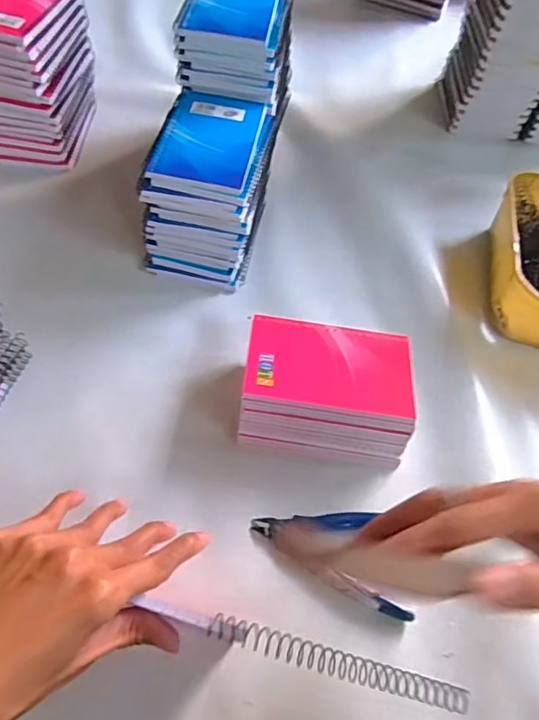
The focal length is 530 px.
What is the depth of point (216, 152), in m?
0.473
